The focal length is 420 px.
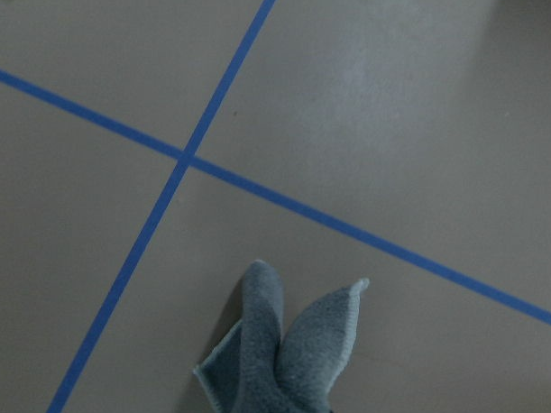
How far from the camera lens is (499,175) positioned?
0.384 m

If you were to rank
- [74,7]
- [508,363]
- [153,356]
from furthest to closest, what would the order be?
[74,7]
[508,363]
[153,356]

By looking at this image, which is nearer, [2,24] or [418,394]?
[418,394]

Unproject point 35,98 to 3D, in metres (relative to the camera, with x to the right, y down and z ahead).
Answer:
(-0.207, -0.093, 0.359)

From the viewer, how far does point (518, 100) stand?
40.1 centimetres

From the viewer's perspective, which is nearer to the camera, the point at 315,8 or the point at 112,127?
the point at 112,127

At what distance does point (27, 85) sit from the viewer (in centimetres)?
36.0

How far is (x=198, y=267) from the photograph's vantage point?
344 millimetres

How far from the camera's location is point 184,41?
382 millimetres

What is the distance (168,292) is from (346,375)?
16.0 cm

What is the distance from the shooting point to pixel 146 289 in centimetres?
33.7

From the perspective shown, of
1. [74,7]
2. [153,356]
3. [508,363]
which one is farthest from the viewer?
[74,7]

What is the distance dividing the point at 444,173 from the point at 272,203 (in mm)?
159

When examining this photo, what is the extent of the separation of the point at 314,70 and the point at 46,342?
1.056 ft

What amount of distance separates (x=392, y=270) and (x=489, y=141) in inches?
6.13

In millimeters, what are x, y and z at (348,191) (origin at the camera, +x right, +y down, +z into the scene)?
(64, -13, 368)

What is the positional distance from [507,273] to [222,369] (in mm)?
258

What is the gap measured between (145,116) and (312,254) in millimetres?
188

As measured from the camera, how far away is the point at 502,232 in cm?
37.4

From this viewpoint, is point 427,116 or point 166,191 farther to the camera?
point 427,116

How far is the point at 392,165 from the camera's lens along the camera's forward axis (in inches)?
14.84

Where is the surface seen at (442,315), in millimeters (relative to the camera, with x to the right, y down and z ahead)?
(142, 92, 354)

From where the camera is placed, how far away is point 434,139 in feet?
1.264
